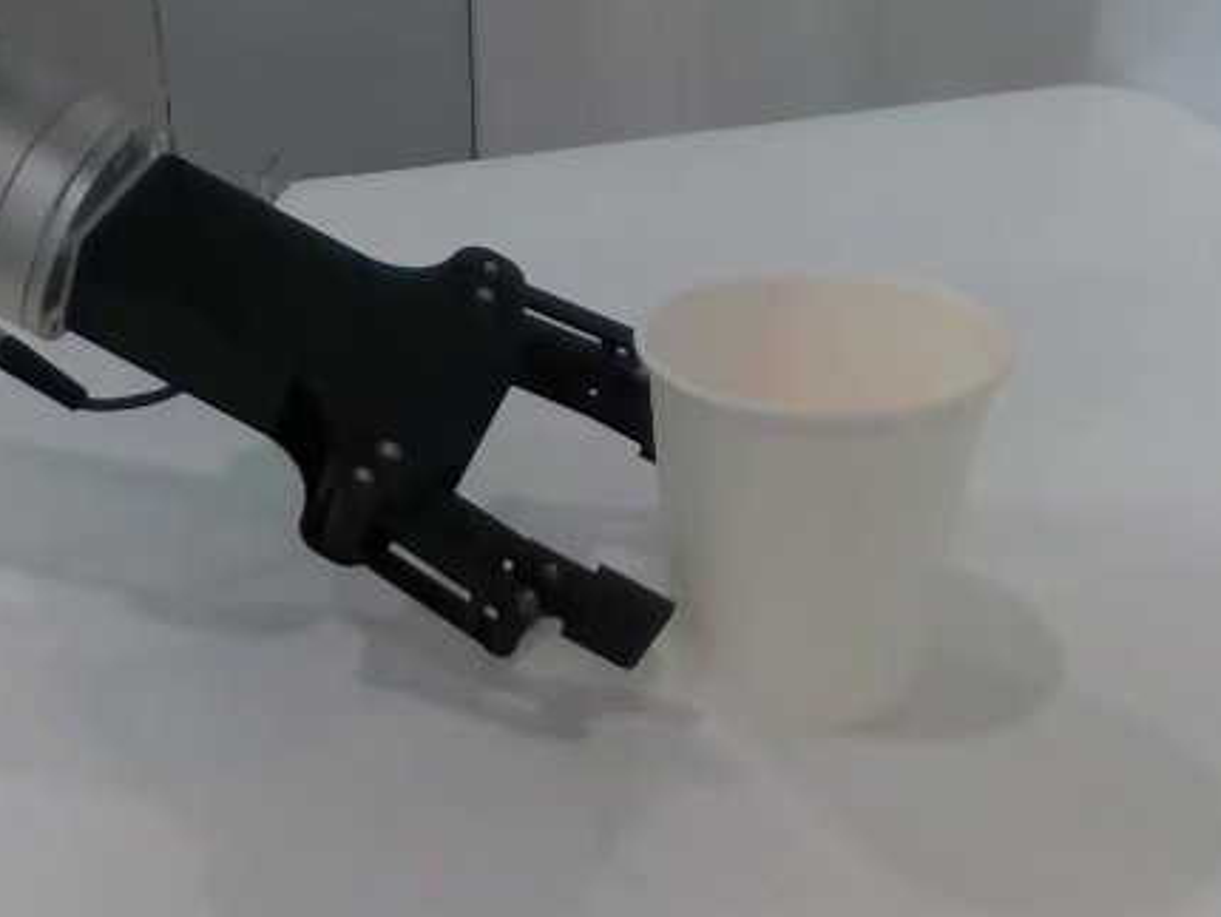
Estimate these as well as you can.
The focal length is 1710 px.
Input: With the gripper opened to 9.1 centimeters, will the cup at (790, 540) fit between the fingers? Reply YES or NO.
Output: YES
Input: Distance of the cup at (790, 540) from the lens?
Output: 34.4 centimeters.
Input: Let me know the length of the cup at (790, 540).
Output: Somewhere around 9.9 centimeters.
